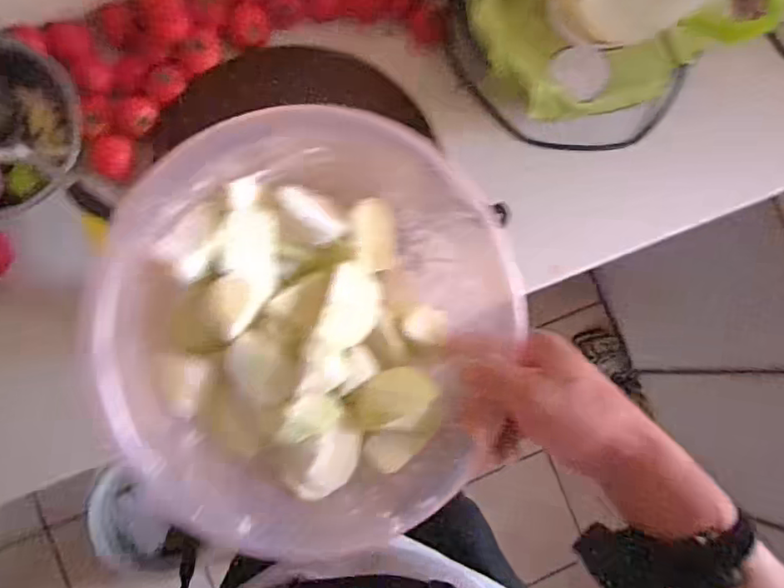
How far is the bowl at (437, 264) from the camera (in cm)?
39.4
